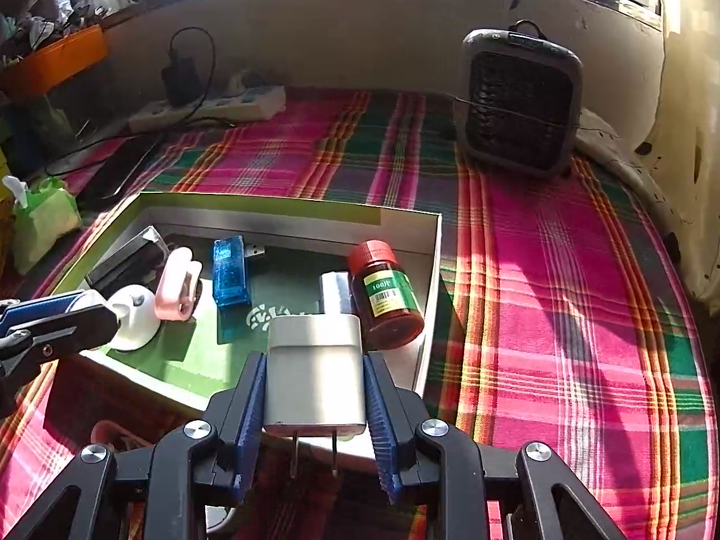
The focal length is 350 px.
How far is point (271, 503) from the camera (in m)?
0.137
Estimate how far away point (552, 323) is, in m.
0.179
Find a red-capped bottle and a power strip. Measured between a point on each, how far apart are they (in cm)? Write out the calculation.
Red-capped bottle: at (391, 317), depth ≈ 16.2 cm
Power strip: at (257, 103), depth ≈ 41.4 cm
Difference across the image ≈ 26.3 cm
Depth difference = 41.4 − 16.2 = 25.2 cm
Straight-line distance = √(difference across the image² + depth difference²) = √(26.3² + 25.2²) = 36.4 cm
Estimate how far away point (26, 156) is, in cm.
47.3
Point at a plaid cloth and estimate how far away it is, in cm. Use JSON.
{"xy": [565, 335], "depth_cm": 17.2}
